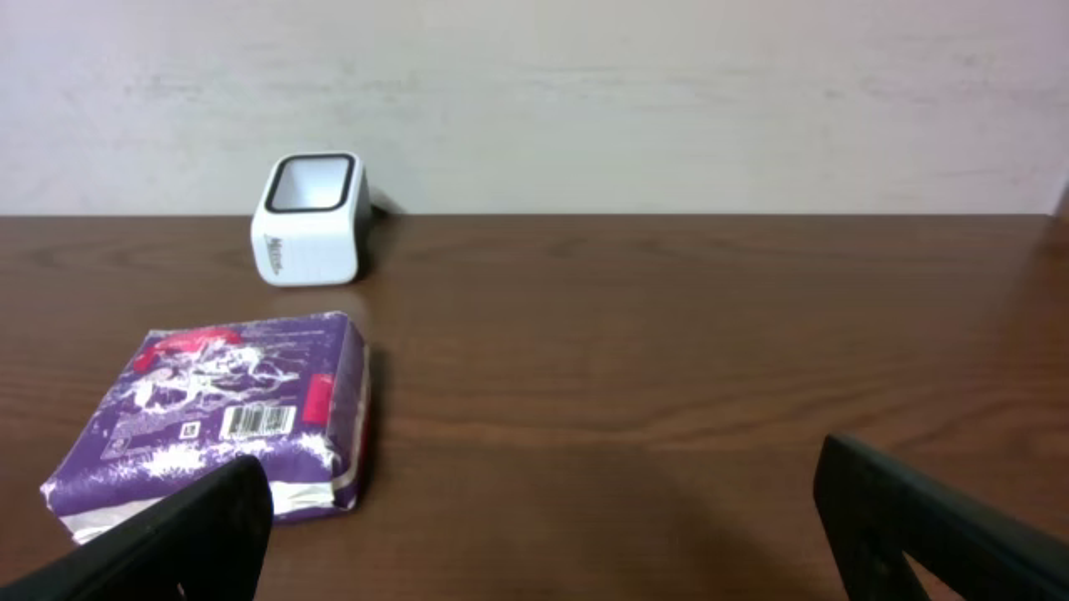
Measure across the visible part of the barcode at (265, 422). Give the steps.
True size ≈ 3.4 cm
Endpoints: (224, 422), (293, 422)
Size in pixels = 293 − 224 = 69 px
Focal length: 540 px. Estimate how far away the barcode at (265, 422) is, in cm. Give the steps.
Distance = focal length × true size ÷ size in pixels = 540 × 3.4 ÷ 69 = 26.6 cm
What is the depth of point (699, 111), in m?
0.546
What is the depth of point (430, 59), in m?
0.531
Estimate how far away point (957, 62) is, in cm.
51.3
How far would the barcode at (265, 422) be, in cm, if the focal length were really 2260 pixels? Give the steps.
Distance = focal length × true size ÷ size in pixels = 2260 × 3.4 ÷ 69 = 111.4 cm
